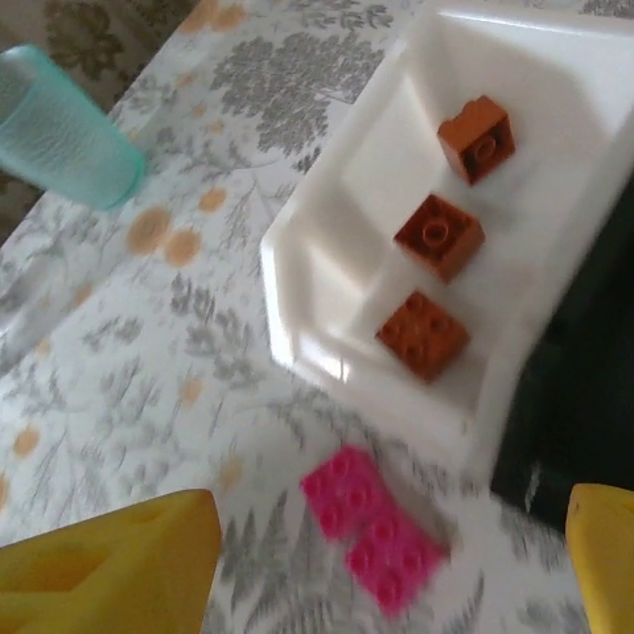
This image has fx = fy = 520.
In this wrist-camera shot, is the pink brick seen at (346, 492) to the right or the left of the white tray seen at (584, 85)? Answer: left
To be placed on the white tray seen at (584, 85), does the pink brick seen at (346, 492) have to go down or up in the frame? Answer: up
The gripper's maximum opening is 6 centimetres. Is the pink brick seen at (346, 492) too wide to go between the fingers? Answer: No
